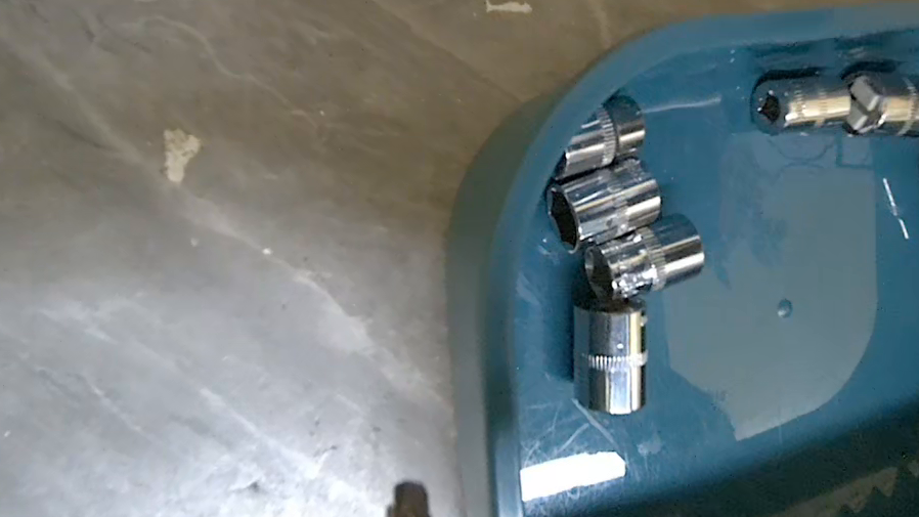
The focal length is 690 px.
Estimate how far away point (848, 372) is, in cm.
23.0
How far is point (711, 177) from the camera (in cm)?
20.2
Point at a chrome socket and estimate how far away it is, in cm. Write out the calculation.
Pixel: (656, 255)
Opposite edges: (588, 282), (701, 238)
Span in pixels = √((701 - 588)² + (282 - 238)²) = 121 px
Actual span ≈ 3.3 cm
Distance = focal length × actual span / span in pixels = 690 × 3.3 / 121 = 18.8 cm
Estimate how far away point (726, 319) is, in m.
0.208
